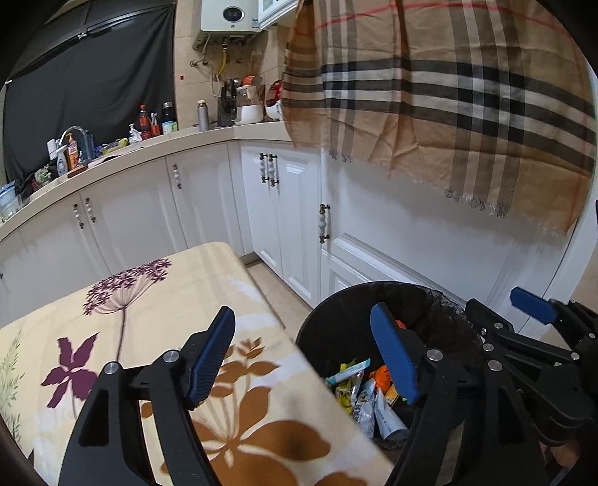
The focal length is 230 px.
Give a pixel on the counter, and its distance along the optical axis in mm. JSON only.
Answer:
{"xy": [205, 137], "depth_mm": 844}

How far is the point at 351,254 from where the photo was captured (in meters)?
0.605

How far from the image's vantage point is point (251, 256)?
1311 millimetres

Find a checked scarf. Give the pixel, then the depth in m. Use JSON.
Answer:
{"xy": [449, 94], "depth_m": 0.212}

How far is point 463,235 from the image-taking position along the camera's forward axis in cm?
33.0

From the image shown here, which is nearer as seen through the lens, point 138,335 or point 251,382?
point 251,382

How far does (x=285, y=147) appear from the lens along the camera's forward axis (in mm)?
680

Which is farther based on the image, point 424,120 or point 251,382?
point 424,120

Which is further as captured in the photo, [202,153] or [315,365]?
[202,153]

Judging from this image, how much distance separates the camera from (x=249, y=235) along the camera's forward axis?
123.7 centimetres

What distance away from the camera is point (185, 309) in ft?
0.763

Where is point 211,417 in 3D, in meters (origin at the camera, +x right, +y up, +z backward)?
(-0.071, -0.130, -0.134)

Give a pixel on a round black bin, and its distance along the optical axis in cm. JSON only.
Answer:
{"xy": [340, 310], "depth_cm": 35.0}

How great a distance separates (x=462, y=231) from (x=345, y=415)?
13.79 inches

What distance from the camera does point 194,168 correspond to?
2.935 feet

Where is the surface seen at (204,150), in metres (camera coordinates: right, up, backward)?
(-0.434, 0.445, -0.884)

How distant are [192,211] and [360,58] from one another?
0.940 meters

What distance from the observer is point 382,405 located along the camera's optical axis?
25.4cm

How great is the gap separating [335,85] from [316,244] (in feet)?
1.568

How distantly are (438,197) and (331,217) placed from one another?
31.8cm
